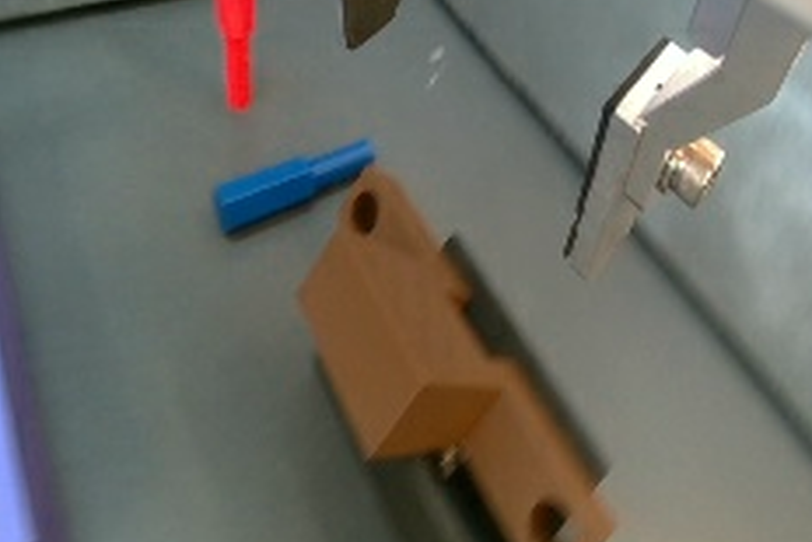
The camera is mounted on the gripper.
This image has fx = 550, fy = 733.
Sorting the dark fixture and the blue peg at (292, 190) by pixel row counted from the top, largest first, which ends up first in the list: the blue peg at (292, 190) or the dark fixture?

The dark fixture.

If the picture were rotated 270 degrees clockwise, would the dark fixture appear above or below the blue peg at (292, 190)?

Above.

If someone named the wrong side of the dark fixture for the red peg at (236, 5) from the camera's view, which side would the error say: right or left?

Right.

